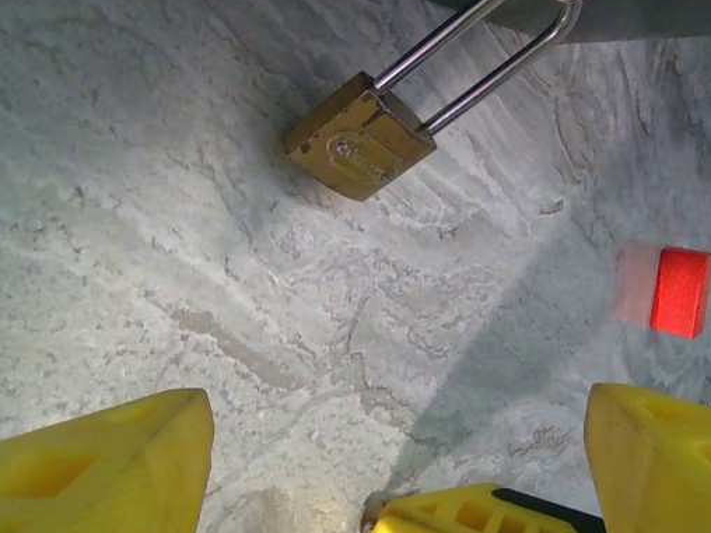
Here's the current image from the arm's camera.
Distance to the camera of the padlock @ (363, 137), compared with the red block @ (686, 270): closer.
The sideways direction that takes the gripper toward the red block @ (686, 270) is right.
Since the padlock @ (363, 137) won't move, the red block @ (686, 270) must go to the left in the image to meet it.
